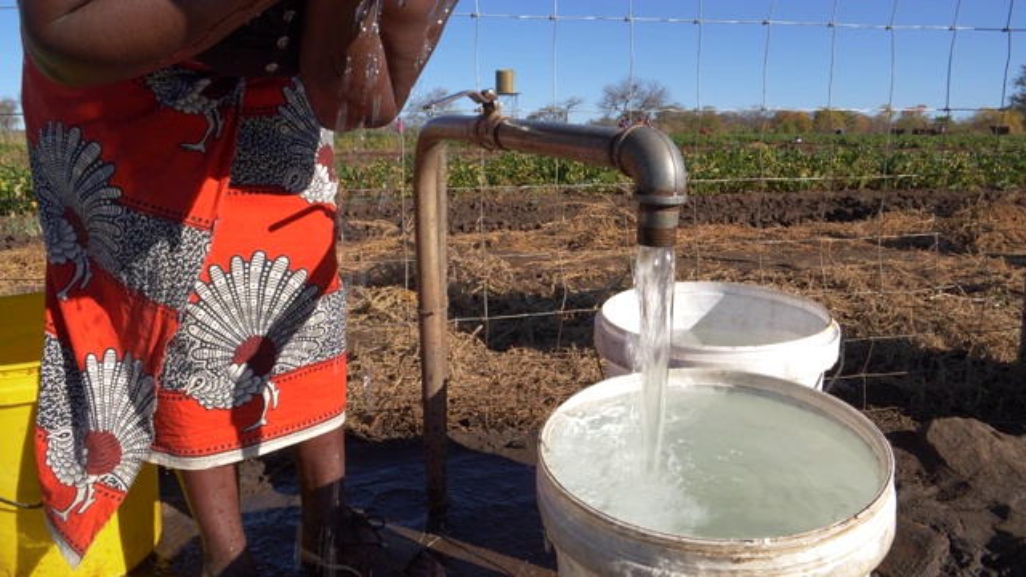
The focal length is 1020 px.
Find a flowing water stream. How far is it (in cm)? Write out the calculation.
Location: (654, 347)
Edge pixels: (650, 475), (656, 247)
Size in pixels = sqrt((656 - 650)^2 + (475 - 247)^2) = 228 px
Physical size ≈ 22.4 cm
Distance from the camera = focal length * physical size / size in pixels = 1020 * 22.4 / 228 = 100.2 cm
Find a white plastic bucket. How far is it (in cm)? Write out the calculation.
Location: (730, 330)
Edge pixels: (595, 324), (839, 337)
Size in pixels = sqrt((839 - 595)^2 + (337 - 324)^2) = 244 px
Physical size ≈ 32.2 cm
Distance from the camera = focal length * physical size / size in pixels = 1020 * 32.2 / 244 = 134.6 cm
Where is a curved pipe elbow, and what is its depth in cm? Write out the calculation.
Location: (651, 165)
Edge pixels: (624, 130), (682, 204)
Size in pixels = sqrt((682 - 624)^2 + (204 - 130)^2) = 94 px
Physical size ≈ 8.1 cm
Distance from the camera = focal length * physical size / size in pixels = 1020 * 8.1 / 94 = 87.9 cm
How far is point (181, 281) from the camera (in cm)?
104.5
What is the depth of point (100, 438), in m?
1.094
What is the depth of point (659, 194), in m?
0.872
